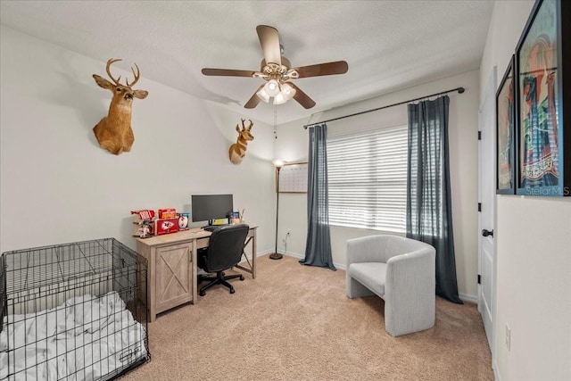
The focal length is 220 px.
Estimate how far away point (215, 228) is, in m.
2.896
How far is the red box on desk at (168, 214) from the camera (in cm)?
262.0
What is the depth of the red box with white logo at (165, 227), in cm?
255.5
